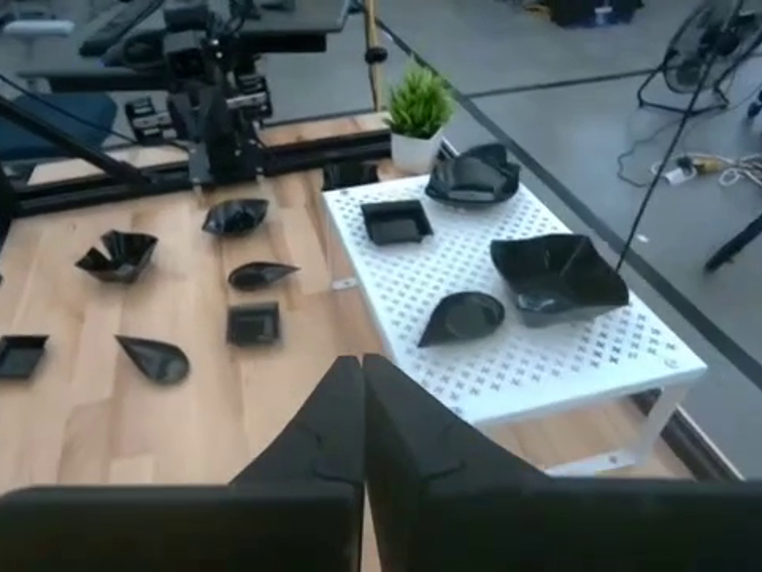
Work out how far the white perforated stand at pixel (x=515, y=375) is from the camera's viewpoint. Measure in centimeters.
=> Approx. 38.0cm
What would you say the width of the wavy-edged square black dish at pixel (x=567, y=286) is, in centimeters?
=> Approx. 7.9cm
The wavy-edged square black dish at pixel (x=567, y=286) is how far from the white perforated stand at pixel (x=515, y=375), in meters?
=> Approx. 0.090m
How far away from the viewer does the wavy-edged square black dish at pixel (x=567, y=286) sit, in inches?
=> Approx. 16.1in
